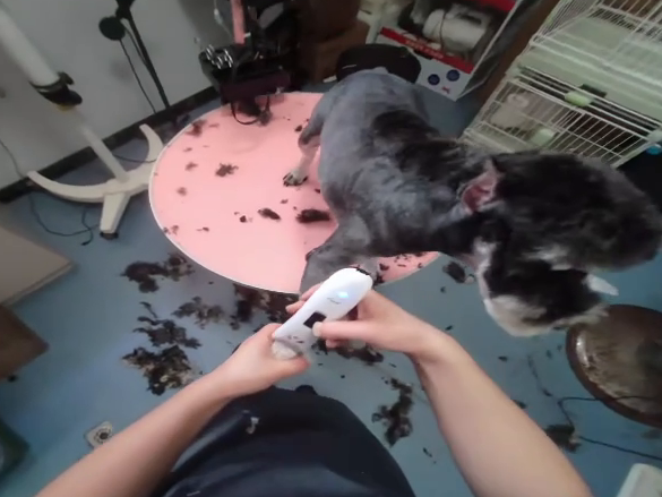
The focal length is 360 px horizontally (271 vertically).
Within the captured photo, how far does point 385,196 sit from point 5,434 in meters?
1.758

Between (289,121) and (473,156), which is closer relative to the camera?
(473,156)

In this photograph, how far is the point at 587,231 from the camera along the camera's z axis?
266 mm

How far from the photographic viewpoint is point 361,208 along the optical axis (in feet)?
1.323

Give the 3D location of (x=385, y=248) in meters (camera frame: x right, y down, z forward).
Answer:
(0.056, 0.001, 0.394)

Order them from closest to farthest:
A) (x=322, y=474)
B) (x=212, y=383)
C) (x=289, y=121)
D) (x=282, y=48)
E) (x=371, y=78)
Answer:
(x=322, y=474)
(x=212, y=383)
(x=371, y=78)
(x=289, y=121)
(x=282, y=48)

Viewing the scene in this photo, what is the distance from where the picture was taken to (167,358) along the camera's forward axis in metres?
1.317

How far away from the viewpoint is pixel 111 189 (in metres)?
1.440

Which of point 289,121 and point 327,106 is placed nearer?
point 327,106

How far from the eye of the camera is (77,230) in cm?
156.8

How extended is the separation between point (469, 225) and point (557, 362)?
154.6 cm

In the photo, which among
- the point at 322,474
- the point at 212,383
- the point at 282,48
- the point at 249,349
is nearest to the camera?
the point at 322,474

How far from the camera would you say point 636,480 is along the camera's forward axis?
1.270 m

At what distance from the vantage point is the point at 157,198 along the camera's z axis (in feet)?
2.460

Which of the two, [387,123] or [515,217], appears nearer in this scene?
[515,217]

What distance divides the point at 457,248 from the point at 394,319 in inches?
4.09

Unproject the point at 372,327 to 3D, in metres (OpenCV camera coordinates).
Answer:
(0.036, 0.095, 0.325)

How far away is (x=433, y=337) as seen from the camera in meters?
0.331

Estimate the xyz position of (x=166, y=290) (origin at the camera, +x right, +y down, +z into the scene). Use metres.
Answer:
(-0.707, 0.238, 1.447)

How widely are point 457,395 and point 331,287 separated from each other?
17.2 centimetres

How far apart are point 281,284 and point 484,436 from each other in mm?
422

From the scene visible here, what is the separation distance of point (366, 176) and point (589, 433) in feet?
5.282

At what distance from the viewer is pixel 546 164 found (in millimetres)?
290
